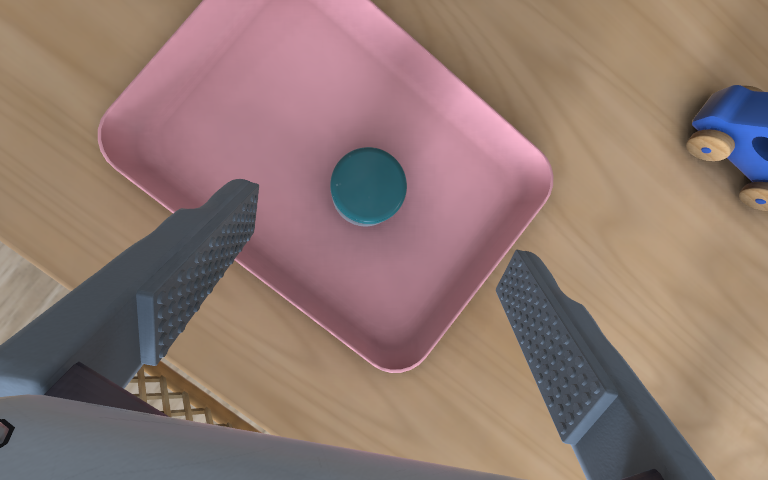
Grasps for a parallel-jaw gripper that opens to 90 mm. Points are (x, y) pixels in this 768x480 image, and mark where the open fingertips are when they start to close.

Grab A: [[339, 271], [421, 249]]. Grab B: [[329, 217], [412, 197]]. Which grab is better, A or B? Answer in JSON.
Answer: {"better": "B", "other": "misses"}

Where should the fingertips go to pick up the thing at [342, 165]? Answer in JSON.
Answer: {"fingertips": [[322, 168], [409, 212]]}

